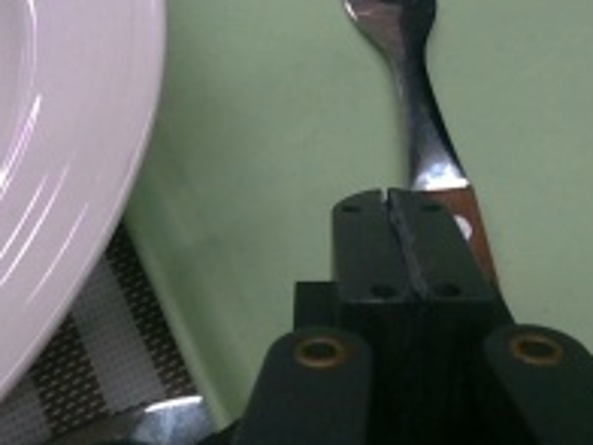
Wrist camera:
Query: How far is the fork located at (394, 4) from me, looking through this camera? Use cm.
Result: About 18.2 centimetres.
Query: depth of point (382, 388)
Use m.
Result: Maybe 0.080 metres.
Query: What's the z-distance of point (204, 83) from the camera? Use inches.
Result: I'd say 7.1 inches.
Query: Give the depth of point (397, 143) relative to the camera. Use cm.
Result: Point (397, 143) sits about 17.2 centimetres away.
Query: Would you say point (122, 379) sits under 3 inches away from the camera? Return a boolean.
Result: False
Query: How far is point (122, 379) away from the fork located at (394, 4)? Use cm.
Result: Straight line: 12.1 centimetres.
